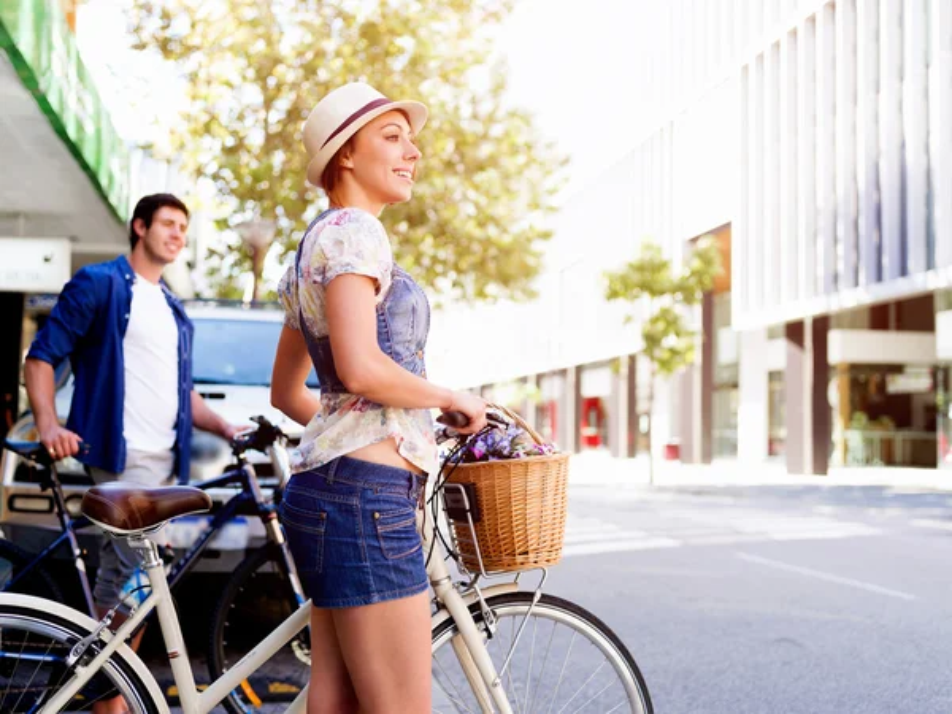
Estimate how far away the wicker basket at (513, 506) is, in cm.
274.4
